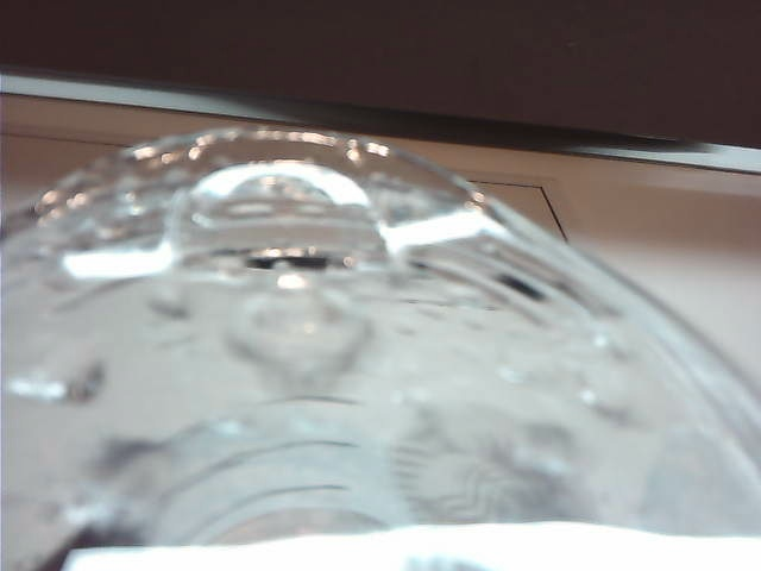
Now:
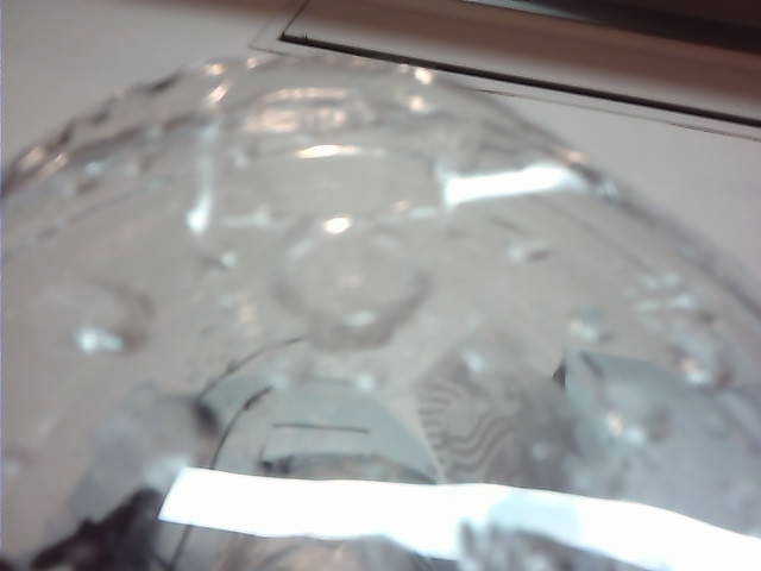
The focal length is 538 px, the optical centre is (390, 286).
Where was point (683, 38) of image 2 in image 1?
[400, 130]
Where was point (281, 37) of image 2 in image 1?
out of view
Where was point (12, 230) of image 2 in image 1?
out of view
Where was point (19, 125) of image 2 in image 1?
out of view
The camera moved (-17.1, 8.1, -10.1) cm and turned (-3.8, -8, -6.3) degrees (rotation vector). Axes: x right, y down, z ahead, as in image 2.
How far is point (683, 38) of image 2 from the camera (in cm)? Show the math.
In image 1: (400, 130)
Lens distortion: small
Without the rotation = (400, 130) rotated by (3.8, 8, 6.3) degrees = (497, 94)
Parallax in x = 497 - 683 = -186 px
Pixels from centre = 497 - 390 = 107 px
Depth = (focal length * move right - pixels from centre * move ahead) / parallax = (538 * (-17.1) - 107 * (-10.1)) / (-186) = (-9199.8 - (-1080.7)) / (-186) = -8119.1 / (-186) = 43.7 cm
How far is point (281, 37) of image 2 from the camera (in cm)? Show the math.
In image 1: out of view, so can't triangulate
Depth by eye ≈ 36.1 cm
